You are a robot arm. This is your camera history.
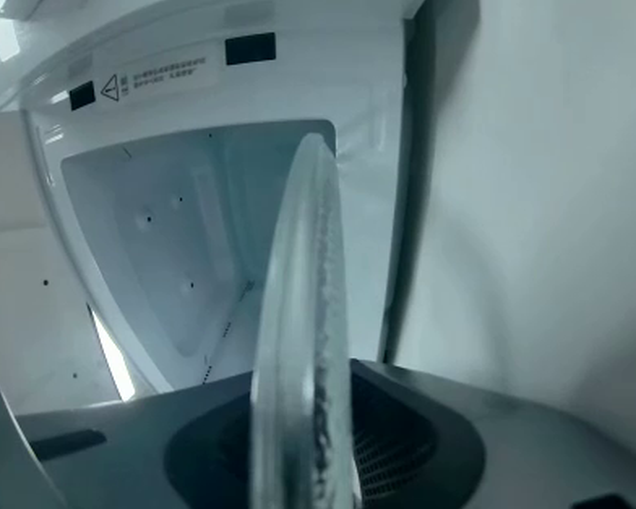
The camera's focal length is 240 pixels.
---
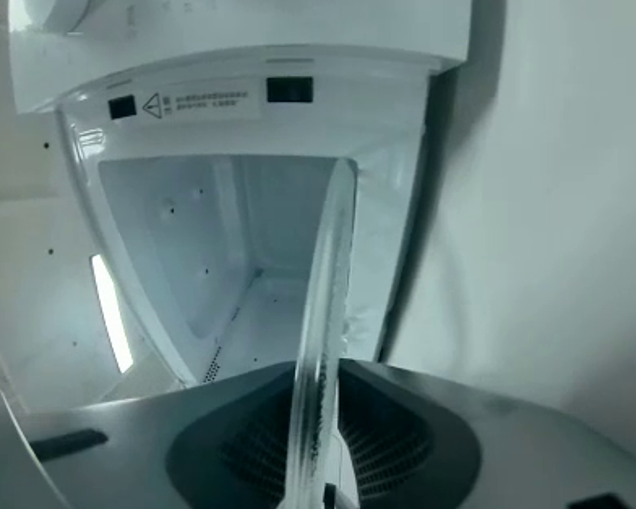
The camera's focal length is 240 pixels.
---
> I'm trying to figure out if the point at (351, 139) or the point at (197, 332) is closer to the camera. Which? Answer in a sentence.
The point at (351, 139) is nearer.
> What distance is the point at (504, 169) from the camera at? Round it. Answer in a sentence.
That's 7 cm.
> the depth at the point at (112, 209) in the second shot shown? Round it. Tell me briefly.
About 15 cm.
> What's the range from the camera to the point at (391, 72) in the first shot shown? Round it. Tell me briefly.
Estimated at 9 cm.
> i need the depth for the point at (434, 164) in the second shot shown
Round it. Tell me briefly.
Roughly 14 cm.
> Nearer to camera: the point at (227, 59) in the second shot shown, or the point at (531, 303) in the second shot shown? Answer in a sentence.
The point at (531, 303) in the second shot shown is nearer.
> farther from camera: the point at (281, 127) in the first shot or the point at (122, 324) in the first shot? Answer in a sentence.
The point at (281, 127) in the first shot is further away.
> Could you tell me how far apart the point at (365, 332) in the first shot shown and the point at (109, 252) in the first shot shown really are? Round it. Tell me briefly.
About 20 cm.
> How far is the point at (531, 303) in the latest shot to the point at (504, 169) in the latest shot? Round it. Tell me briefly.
Approximately 5 cm.
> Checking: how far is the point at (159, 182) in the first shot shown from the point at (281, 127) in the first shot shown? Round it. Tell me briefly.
Somewhere around 18 cm.
